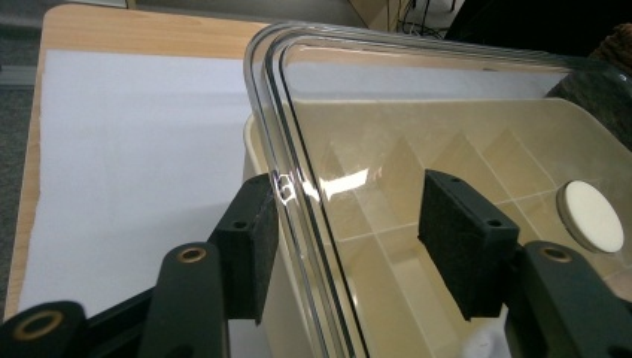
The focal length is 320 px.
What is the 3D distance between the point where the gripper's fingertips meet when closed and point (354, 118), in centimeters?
8.6

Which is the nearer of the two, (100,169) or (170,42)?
(100,169)

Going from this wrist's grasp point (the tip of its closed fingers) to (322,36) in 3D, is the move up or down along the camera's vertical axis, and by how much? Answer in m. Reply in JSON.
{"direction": "up", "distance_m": 0.067}

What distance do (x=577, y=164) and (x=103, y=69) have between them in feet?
1.250

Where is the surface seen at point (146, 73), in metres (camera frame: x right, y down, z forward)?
(-0.133, -0.082, 0.252)

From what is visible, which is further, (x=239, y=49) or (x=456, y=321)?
(x=239, y=49)

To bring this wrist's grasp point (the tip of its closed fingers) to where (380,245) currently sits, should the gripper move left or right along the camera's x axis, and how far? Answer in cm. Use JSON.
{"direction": "right", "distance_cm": 2.2}

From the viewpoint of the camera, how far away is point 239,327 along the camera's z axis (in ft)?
0.546

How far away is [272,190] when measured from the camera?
91 mm

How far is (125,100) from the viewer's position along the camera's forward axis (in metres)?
0.230

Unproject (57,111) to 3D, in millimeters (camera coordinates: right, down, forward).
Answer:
(-169, -44, 209)

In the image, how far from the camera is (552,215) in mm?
234

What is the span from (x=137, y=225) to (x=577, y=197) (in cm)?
29.9

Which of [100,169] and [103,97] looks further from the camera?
[103,97]

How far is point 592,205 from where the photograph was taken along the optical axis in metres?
0.237

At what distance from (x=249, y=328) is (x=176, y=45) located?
26.6cm

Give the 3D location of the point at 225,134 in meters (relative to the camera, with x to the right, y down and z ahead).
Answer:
(-0.067, -0.033, 0.239)

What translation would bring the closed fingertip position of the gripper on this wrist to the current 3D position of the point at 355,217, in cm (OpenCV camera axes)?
(1.1, 1.3, 6.0)

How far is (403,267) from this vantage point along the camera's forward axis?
212 millimetres

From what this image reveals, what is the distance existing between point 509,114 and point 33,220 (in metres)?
0.324

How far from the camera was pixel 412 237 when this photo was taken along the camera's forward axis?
0.198 meters

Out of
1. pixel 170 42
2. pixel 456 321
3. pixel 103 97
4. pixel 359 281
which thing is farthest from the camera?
pixel 170 42

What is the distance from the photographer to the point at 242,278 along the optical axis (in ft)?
0.239

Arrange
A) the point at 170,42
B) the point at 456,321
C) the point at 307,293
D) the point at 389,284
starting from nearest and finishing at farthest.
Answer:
the point at 307,293, the point at 389,284, the point at 456,321, the point at 170,42

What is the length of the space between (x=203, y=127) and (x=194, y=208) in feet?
0.224

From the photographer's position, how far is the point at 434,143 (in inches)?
9.44

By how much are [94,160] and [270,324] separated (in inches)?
5.80
